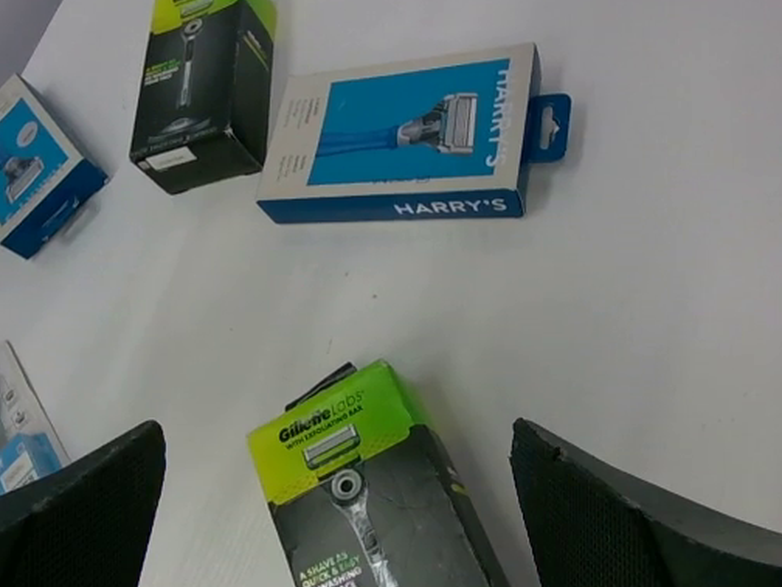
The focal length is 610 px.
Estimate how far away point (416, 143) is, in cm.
40.6
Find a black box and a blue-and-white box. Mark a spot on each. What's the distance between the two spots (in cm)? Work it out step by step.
Black box: at (200, 123), depth ≈ 46.7 cm
Blue-and-white box: at (28, 179), depth ≈ 56.6 cm
Gap across the image ≈ 18.6 cm
Depth gap = 56.6 − 46.7 = 9.9 cm
Straight-line distance = √(gap across the image² + depth gap²) = √(18.6² + 9.9²) = 21.1 cm
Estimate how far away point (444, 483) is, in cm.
31.2
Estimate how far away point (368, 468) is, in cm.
32.7
